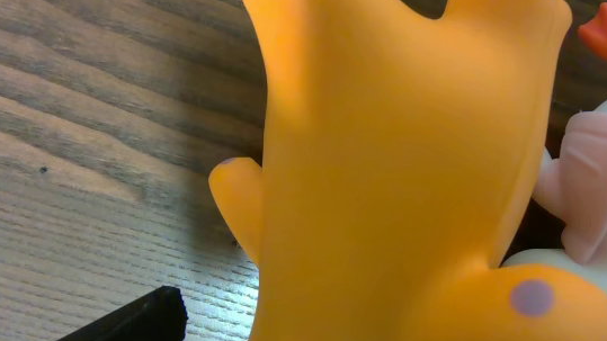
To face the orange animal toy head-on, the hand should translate 1 centimeter to the right and 3 centimeters up.
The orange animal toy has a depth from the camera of 7 centimeters.
